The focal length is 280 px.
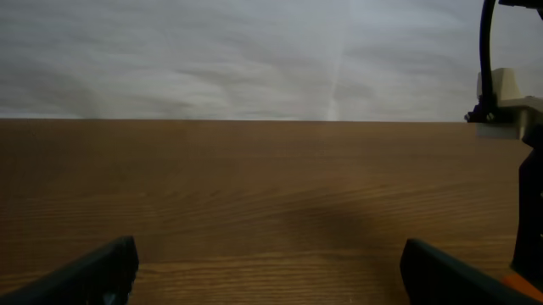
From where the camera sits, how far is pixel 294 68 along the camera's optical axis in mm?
605

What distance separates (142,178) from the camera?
0.423 m

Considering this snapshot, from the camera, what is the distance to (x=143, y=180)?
1.374 ft

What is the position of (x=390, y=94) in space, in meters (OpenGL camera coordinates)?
(0.302, 0.143, -0.666)

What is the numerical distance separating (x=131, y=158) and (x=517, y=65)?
902mm

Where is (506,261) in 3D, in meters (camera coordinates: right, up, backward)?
(0.288, -0.130, -0.327)

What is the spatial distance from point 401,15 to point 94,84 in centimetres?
66.2

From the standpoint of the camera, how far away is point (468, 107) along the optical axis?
714 mm

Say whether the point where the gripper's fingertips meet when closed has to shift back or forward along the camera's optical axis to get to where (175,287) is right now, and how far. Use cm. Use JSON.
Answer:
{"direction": "forward", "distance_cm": 17.2}

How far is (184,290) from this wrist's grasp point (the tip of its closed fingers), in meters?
0.214

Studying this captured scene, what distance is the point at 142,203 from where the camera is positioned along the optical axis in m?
0.372

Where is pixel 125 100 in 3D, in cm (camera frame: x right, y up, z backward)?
(-30.6, 11.5, -59.4)

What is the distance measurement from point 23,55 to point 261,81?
470mm

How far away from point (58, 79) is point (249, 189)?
470 mm

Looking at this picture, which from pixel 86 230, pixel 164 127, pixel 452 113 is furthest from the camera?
pixel 452 113

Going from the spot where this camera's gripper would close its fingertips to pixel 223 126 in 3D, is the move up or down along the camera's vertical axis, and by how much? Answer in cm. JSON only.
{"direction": "up", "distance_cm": 9.5}

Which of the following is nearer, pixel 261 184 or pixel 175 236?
pixel 175 236

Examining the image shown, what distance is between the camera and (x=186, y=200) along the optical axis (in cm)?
38.5

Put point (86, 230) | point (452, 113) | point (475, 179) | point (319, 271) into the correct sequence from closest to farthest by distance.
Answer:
point (319, 271) → point (86, 230) → point (475, 179) → point (452, 113)

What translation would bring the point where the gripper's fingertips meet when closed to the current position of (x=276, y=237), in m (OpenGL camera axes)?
(0.011, -0.067, -0.238)

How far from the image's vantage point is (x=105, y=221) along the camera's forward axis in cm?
34.0

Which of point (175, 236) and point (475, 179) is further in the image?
point (475, 179)

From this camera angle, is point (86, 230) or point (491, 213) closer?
point (86, 230)

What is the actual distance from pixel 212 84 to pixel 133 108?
18.3 centimetres

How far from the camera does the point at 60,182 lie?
40.1 cm

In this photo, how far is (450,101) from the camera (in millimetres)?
698

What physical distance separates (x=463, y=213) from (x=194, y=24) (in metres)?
0.567
